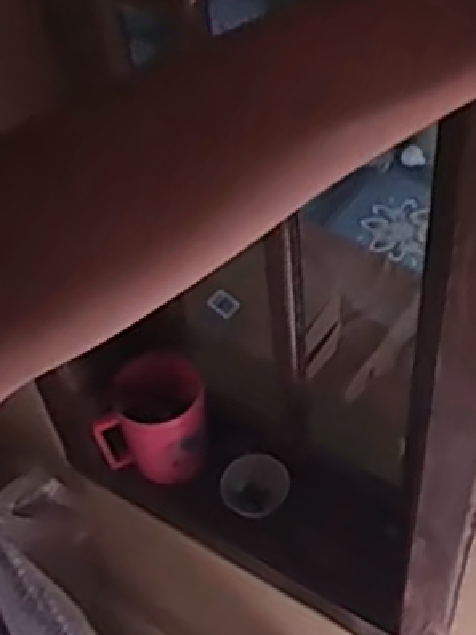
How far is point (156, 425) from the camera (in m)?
1.034
